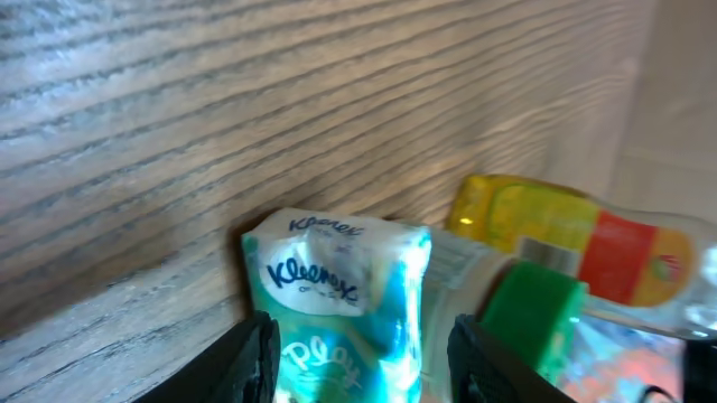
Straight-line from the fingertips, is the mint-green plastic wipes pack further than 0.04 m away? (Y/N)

N

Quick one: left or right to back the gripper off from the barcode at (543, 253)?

left

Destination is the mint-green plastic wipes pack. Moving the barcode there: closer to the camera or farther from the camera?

closer

